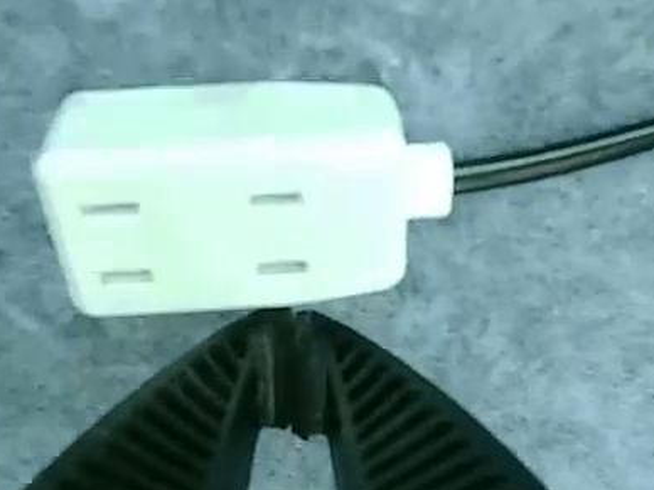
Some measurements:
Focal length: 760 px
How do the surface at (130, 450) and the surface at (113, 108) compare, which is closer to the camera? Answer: surface at (130, 450)
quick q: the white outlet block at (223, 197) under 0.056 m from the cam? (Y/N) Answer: N
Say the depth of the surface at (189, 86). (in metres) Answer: 0.126
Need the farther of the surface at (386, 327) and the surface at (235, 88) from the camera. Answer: surface at (386, 327)
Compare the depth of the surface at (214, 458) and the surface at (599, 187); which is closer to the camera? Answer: surface at (214, 458)
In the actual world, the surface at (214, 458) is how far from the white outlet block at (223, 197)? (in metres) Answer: 0.043
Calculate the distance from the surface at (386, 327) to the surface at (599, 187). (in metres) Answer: 0.051
